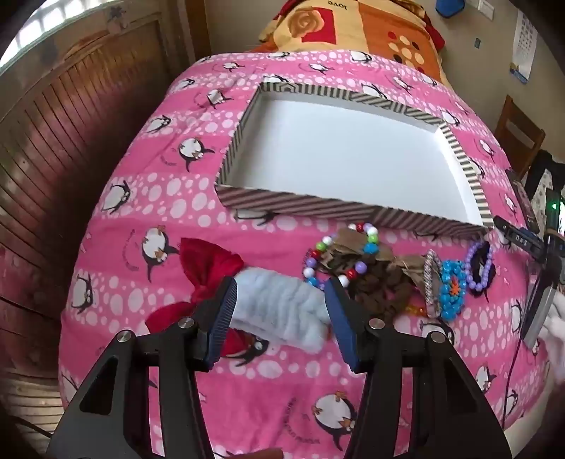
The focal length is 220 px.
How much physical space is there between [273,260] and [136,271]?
142 mm

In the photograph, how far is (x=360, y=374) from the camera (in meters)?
0.147

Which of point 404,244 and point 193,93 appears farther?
point 193,93

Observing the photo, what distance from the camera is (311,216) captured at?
8.32 inches

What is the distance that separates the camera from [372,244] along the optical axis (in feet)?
0.532

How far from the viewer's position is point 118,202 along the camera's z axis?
0.729ft

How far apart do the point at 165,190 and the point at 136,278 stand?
0.108m

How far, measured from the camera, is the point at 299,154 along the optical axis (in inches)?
10.05

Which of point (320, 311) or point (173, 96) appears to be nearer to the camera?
point (320, 311)

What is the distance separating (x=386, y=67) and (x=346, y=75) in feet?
0.420

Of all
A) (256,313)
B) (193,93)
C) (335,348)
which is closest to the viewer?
(256,313)

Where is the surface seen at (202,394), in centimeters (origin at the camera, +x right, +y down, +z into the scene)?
(-6.5, 13.8, 13.7)

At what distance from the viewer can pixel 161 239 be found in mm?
203

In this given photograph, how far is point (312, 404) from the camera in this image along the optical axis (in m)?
0.136

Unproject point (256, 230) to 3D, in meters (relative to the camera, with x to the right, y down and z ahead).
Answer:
(-0.022, -0.001, 0.210)

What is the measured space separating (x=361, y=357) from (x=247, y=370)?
12.4 cm

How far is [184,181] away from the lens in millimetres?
237

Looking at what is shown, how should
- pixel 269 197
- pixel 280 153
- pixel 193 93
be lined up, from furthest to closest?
pixel 193 93, pixel 280 153, pixel 269 197

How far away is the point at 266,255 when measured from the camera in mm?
198

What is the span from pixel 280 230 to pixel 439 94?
1.770 ft

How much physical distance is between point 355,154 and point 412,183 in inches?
3.35

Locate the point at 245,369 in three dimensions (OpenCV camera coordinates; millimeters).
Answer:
(-27, 113, 151)
